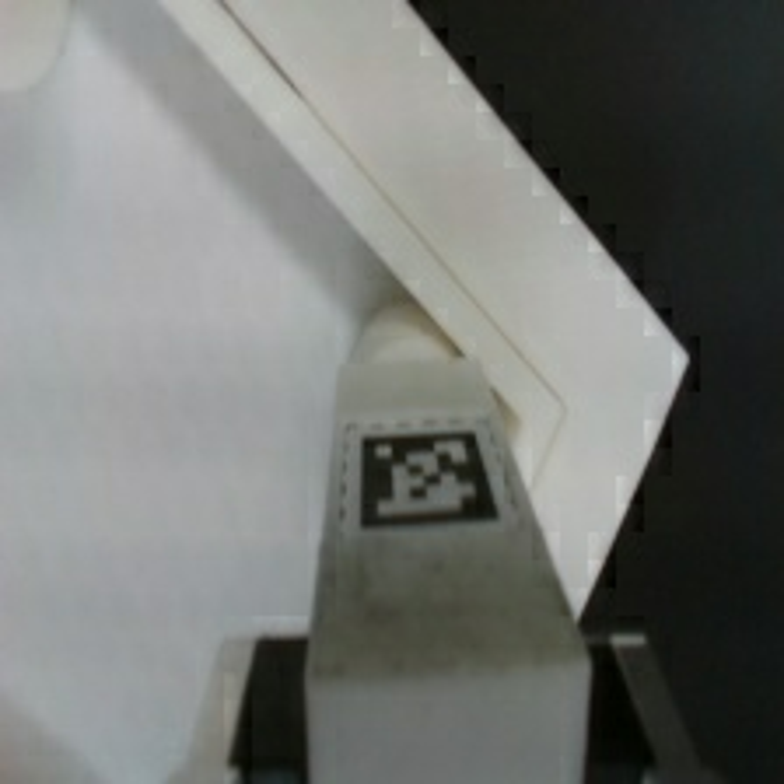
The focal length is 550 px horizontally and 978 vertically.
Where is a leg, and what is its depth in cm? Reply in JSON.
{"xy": [428, 491], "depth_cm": 8.0}
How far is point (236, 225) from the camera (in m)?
0.142
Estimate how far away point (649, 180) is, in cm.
14.7
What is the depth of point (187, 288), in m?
0.144
